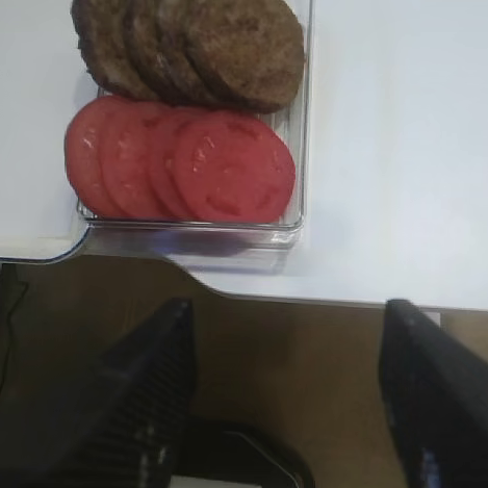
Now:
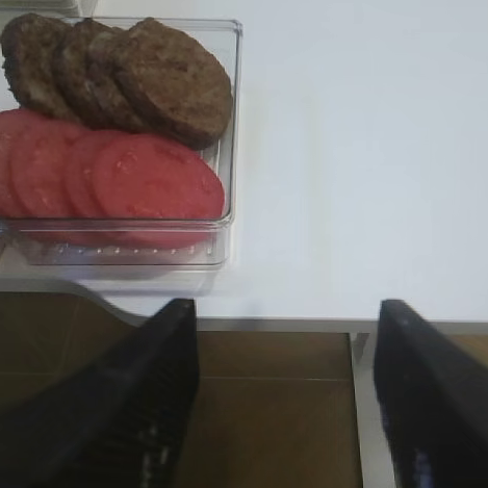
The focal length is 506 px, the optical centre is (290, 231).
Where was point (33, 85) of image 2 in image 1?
[109, 66]
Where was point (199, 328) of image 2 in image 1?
[273, 300]
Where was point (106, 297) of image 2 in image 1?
[192, 272]
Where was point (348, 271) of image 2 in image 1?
[413, 254]
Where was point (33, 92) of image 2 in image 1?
[110, 73]
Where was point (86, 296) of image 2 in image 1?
[174, 266]
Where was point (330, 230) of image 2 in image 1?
[399, 208]
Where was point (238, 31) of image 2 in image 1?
out of view
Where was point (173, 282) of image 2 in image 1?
[249, 260]
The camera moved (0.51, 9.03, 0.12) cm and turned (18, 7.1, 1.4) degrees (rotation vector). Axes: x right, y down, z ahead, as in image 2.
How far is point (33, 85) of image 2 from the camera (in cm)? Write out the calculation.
Same point in image 1: (109, 66)
Lens distortion: small
With the camera's turn undone = (109, 66) rotated by (-18, -7.1, -1.4) degrees = (43, 232)
Disparity in y = 232 - 85 = 147 px
Pixels from centre = 232 - 231 = 1 px
Depth = (focal length * move down - pixels from centre * move ahead) / disparity = (506 * 9.03 - 1 * 0.12) / 147 = (4569.18 - 0.12) / 147 = 4569.06 / 147 = 31.1 cm
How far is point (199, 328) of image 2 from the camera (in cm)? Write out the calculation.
Same point in image 1: (273, 300)
Lens distortion: small
With the camera's turn undone = (273, 300) rotated by (-18, -7.1, -1.4) degrees = (208, 479)
Disparity in y = 479 - 328 = 151 px
Pixels from centre = 479 - 231 = 248 px
Depth = (focal length * move down - pixels from centre * move ahead) / disparity = (506 * 9.03 - 248 * 0.12) / 151 = (4569.18 - 29.76) / 151 = 4539.42 / 151 = 30.1 cm
